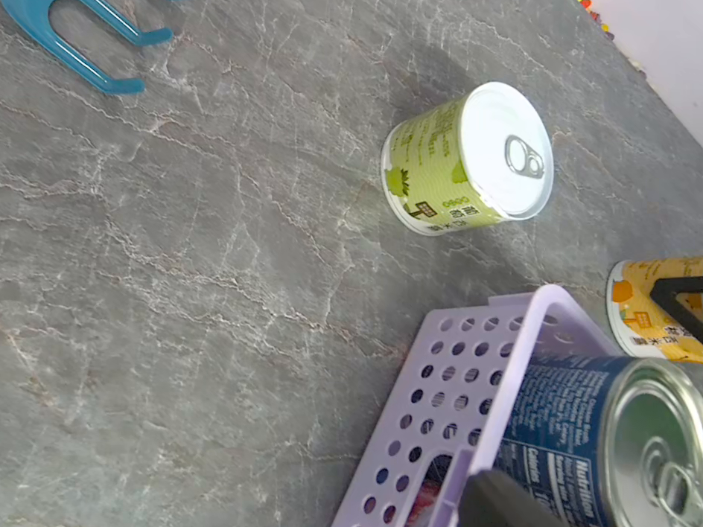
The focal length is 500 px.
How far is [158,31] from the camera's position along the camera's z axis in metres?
0.24

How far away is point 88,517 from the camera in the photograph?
0.21 metres

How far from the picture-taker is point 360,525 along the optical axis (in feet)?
0.91

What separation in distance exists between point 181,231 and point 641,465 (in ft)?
0.73

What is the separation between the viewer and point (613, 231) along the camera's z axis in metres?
0.50

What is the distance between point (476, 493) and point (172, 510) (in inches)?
7.38

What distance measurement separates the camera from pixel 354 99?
1.085ft

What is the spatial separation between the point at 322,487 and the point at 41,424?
153 millimetres

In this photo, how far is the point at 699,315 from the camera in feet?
1.38

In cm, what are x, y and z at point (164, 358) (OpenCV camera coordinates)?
(-9.2, 4.4, 23.8)

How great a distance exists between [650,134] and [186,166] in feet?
1.55

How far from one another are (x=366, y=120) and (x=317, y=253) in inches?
3.64

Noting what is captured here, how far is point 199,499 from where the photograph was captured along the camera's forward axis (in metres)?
0.24

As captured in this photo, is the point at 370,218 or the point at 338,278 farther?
the point at 370,218

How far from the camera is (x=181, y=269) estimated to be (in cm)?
24.6

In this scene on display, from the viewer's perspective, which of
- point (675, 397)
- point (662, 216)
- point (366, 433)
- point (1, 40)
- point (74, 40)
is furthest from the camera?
point (662, 216)

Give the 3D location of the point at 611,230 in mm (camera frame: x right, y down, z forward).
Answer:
(205, -30, 495)

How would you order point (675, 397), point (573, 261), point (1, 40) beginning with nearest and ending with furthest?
point (1, 40) < point (675, 397) < point (573, 261)

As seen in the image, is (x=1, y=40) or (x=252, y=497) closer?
(x=1, y=40)

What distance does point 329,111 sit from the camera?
317mm

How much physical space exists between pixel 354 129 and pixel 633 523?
22.0 centimetres

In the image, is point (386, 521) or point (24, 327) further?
point (386, 521)

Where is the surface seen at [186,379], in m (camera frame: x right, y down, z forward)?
(-0.082, 0.055, 0.244)
